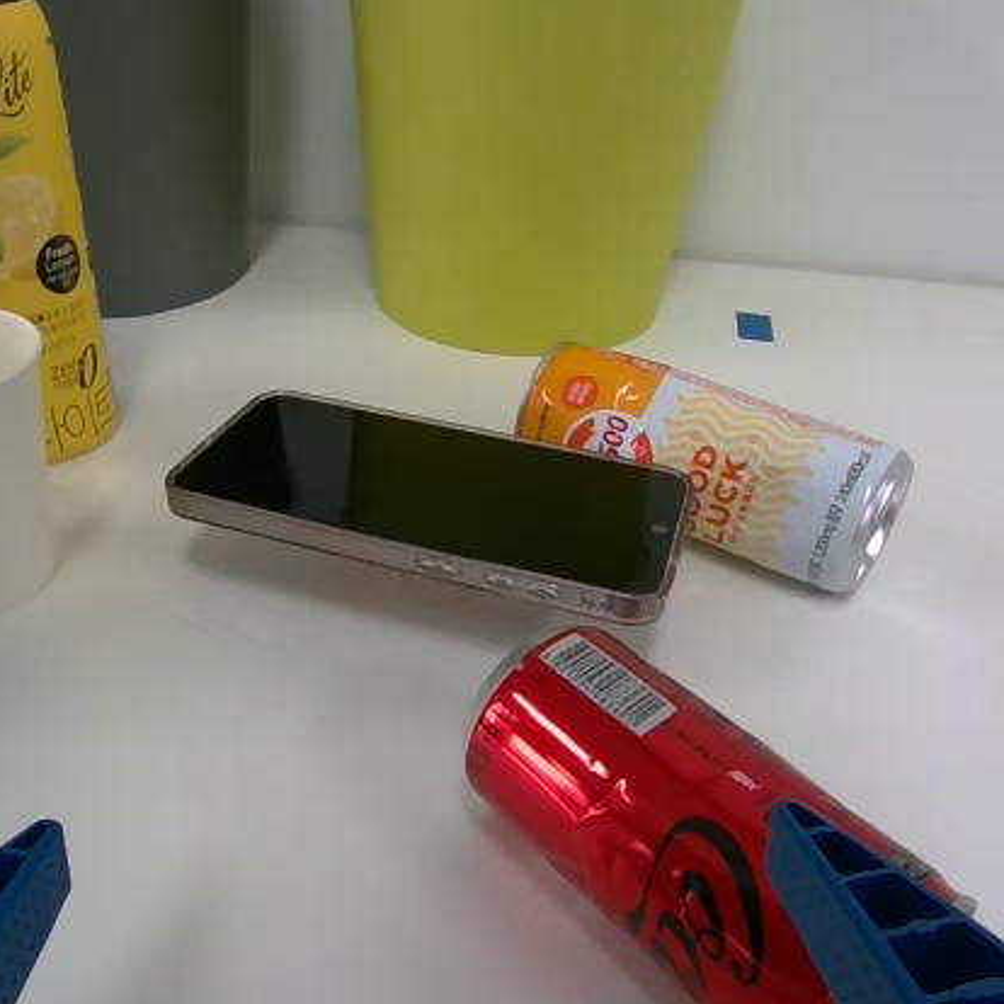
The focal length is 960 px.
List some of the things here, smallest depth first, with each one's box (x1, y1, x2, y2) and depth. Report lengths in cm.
1. smartphone: [167, 393, 689, 623], 28.9 cm
2. orange and white can: [517, 344, 914, 594], 30.5 cm

